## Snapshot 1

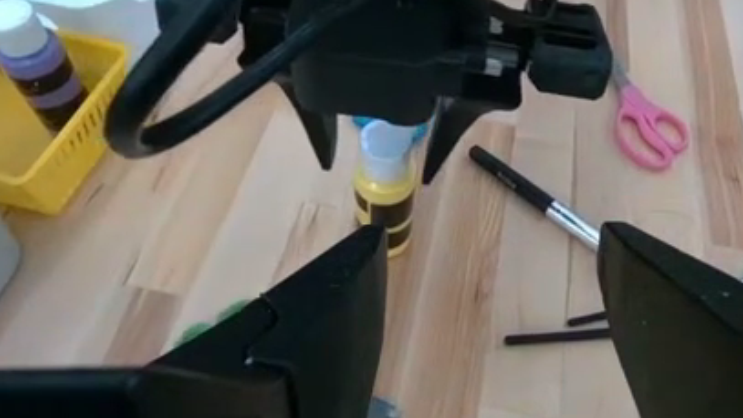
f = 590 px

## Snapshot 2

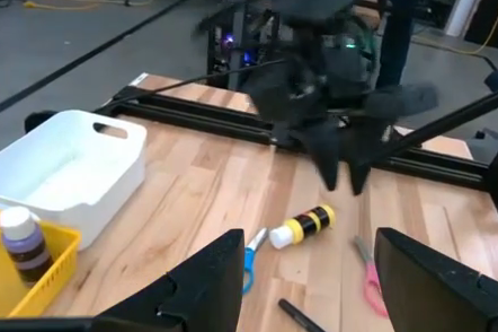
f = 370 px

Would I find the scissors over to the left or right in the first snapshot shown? Right
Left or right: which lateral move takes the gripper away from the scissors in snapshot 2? Left
